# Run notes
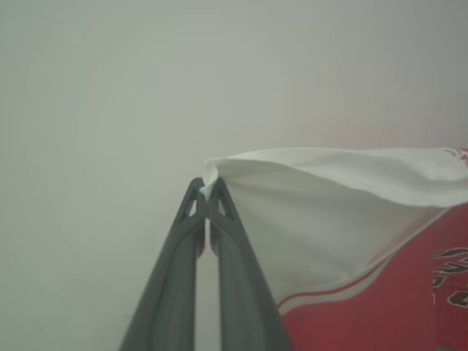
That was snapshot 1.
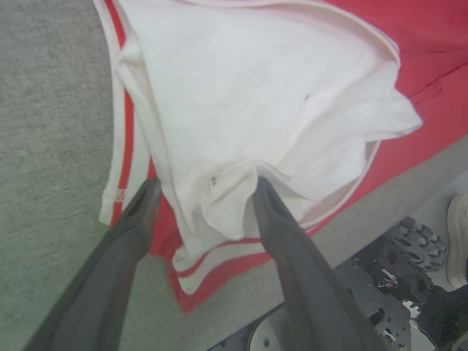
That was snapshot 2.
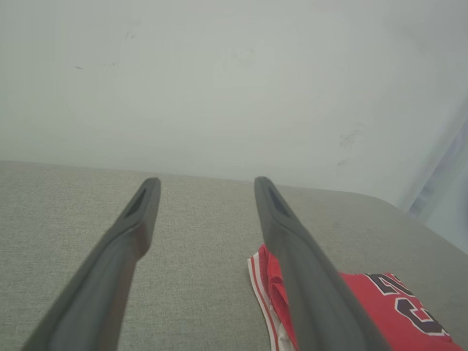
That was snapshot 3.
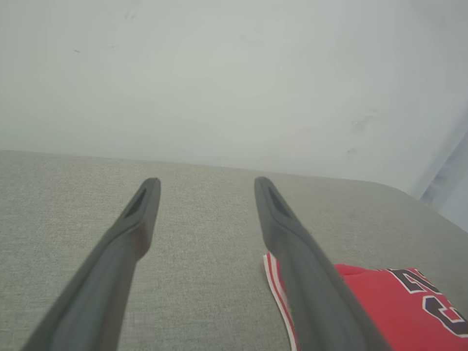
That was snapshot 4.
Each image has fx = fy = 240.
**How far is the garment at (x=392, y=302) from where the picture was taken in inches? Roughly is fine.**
10

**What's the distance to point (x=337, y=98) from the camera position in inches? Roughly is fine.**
29

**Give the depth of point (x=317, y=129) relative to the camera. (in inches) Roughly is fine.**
30

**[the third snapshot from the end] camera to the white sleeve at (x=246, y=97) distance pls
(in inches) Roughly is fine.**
5

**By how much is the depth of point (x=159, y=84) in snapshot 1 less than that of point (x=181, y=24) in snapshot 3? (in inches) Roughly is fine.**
10

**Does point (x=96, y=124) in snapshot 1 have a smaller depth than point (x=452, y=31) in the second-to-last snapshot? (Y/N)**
Y

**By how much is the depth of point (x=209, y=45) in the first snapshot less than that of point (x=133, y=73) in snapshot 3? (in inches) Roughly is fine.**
11

